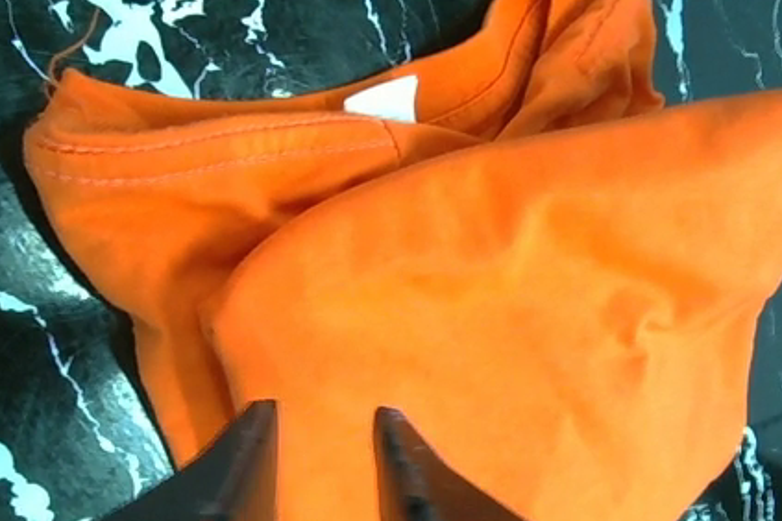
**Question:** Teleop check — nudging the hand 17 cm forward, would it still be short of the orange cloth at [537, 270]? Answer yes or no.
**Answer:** no

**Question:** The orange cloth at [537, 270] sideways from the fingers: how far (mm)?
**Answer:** right: 62 mm

